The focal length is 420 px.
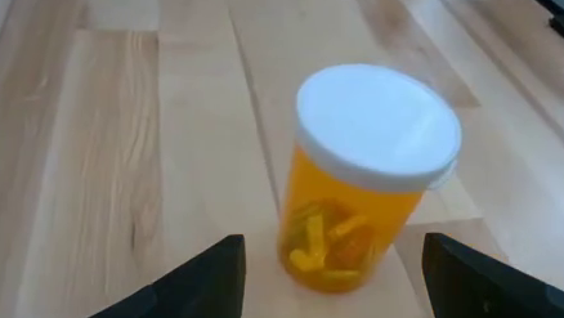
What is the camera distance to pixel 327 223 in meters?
0.119

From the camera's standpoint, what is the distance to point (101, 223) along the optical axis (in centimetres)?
15.3

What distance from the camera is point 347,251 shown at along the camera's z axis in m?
0.126

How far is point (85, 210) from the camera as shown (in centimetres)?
15.5

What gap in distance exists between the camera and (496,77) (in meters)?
0.263

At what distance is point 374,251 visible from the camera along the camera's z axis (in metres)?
0.127

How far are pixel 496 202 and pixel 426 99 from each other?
9.7 cm

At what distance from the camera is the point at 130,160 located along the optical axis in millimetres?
175

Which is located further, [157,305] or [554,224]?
[554,224]

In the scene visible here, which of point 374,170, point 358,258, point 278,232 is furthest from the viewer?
point 278,232

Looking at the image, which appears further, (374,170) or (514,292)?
(374,170)

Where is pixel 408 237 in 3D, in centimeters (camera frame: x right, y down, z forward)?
(5.1, 3.2, 16.5)

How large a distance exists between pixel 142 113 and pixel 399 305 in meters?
0.139

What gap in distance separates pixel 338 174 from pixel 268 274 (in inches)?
2.37

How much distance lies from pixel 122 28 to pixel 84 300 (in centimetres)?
16.4

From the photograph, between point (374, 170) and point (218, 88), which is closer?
point (374, 170)

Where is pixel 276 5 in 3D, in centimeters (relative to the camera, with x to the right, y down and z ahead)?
(-0.4, -10.3, 28.7)

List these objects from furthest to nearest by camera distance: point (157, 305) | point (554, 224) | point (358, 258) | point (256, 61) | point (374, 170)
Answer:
point (256, 61)
point (554, 224)
point (358, 258)
point (374, 170)
point (157, 305)

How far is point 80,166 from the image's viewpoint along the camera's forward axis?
6.69 inches

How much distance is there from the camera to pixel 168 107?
0.660 ft

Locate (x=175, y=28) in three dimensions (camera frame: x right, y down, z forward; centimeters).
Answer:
(-6.2, -7.6, 25.0)

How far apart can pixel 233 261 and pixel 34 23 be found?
21.2cm

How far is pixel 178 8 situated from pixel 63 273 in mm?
184
